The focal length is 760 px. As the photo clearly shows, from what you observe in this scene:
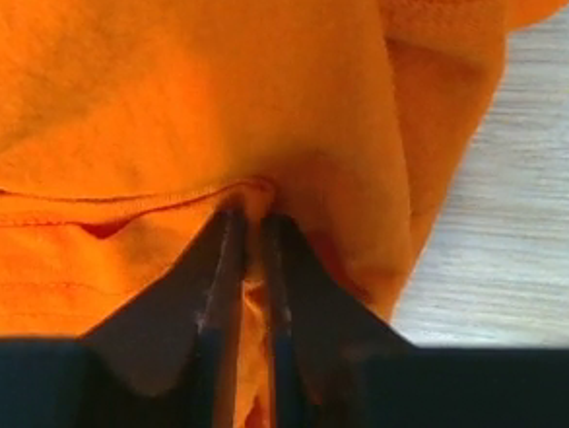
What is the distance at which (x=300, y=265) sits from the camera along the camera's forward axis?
0.113 metres

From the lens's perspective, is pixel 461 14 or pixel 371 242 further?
pixel 371 242

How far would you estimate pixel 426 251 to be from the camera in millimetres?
163

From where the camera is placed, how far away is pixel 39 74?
0.101 meters

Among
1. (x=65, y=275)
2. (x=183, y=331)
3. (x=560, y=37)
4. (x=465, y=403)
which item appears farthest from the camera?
(x=65, y=275)

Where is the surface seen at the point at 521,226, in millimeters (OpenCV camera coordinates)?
(47, 2, 154)

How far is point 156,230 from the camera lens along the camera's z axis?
0.513 ft

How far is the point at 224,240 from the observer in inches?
4.92

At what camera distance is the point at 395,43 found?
0.120 m

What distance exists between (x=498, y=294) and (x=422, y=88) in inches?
2.25

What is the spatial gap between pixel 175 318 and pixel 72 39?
0.123 ft

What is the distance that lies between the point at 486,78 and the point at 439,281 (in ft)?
0.178

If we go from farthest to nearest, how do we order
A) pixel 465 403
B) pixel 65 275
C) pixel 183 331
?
1. pixel 65 275
2. pixel 183 331
3. pixel 465 403

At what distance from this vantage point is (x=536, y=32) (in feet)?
0.437

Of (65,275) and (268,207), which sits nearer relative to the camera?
(268,207)

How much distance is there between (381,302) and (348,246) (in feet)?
0.055

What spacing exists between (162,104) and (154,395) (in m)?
0.072

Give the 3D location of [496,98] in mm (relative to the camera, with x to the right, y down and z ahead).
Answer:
(40, -22, 142)

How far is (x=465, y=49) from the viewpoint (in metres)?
0.116

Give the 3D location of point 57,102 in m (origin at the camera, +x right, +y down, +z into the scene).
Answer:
(-0.033, -0.016, 0.108)

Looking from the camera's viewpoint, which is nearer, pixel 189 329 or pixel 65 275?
pixel 189 329

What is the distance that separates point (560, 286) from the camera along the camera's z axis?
0.158 metres
